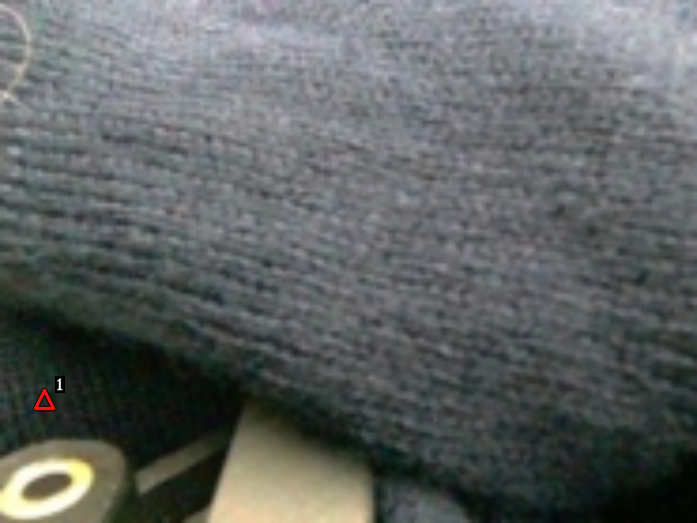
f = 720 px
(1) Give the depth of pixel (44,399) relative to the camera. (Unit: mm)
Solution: 91 mm
